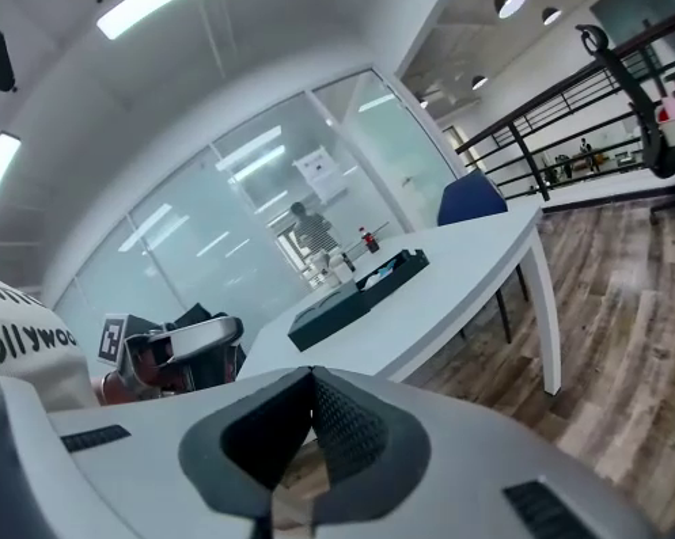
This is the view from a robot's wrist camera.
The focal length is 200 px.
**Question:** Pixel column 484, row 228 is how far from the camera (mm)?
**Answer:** about 526 millimeters

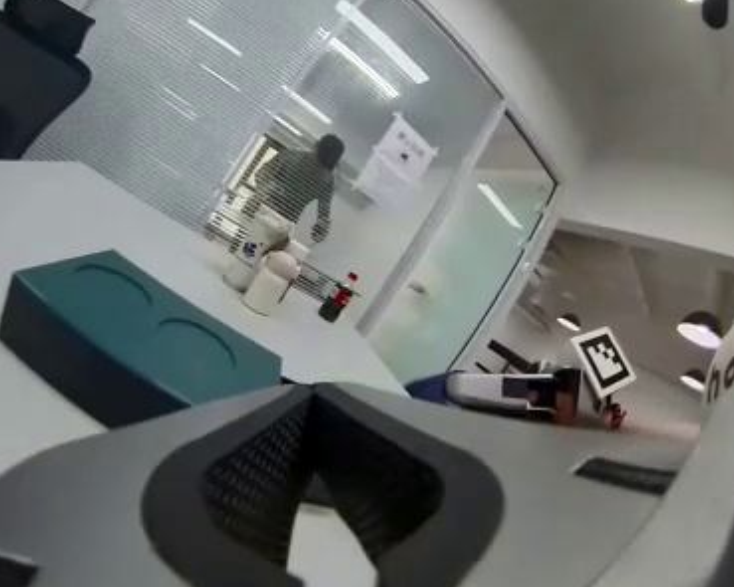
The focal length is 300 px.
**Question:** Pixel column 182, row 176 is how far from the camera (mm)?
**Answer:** about 1098 millimeters

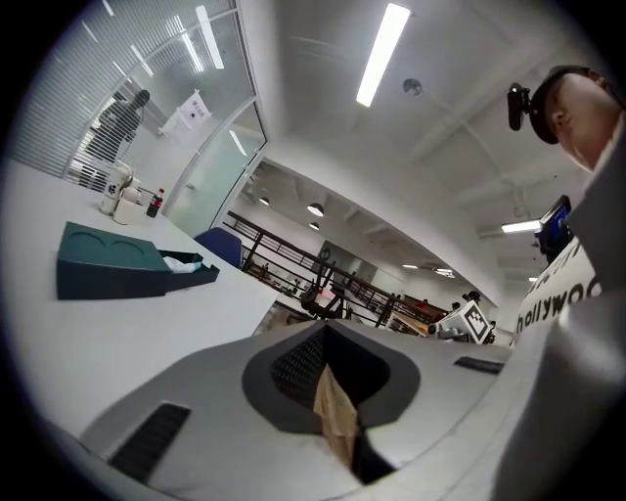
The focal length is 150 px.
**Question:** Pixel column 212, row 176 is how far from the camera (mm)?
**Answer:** about 1584 millimeters

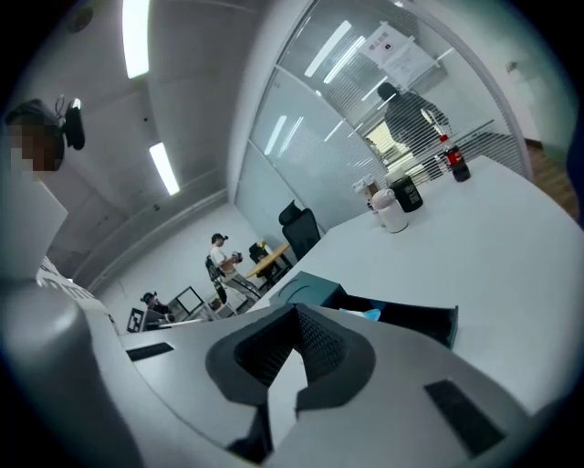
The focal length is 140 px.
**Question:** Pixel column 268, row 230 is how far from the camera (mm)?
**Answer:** about 3099 millimeters

